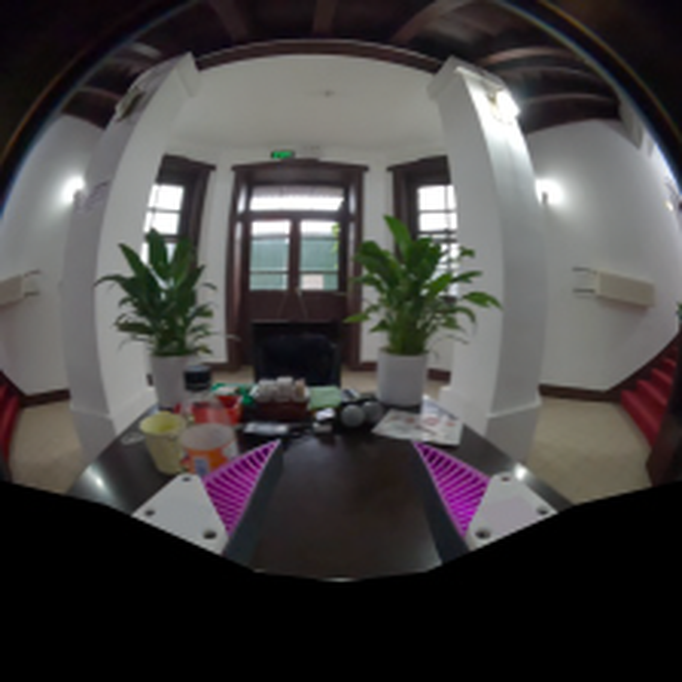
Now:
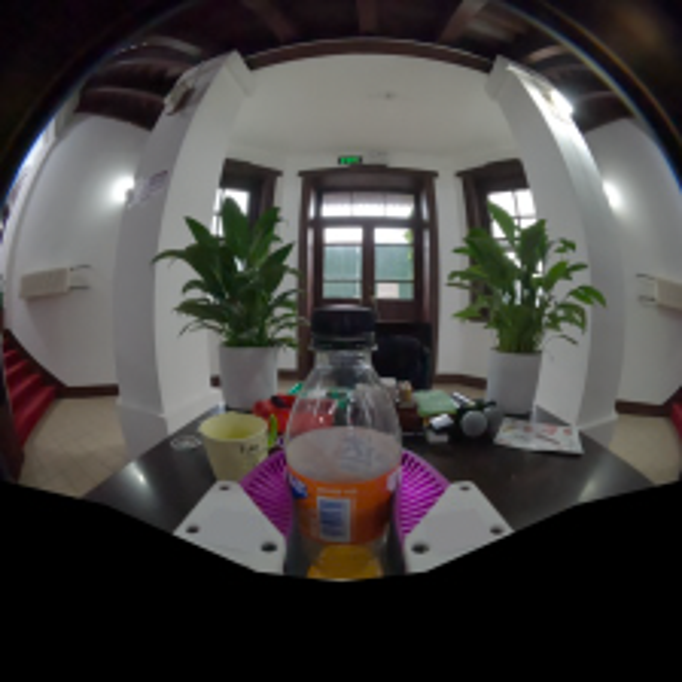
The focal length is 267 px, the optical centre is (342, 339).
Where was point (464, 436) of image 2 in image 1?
[344, 427]
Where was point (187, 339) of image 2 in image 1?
[124, 342]
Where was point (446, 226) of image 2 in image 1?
[372, 220]
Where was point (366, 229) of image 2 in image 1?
[294, 222]
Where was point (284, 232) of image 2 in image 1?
[214, 227]
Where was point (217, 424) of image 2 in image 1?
[152, 422]
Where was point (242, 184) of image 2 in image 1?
[177, 179]
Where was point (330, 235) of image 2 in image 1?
[258, 229]
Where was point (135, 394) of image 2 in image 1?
[85, 398]
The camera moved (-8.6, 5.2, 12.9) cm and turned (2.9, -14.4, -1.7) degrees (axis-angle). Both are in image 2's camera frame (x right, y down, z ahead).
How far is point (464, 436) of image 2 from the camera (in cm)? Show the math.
Same point in image 1: (344, 427)
Lens distortion: too large to triangulate
Estimated depth ≈ 47.6 cm
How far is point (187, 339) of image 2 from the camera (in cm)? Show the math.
Same point in image 1: (124, 342)
Lens distortion: too large to triangulate
Estimated depth ≈ 128.5 cm
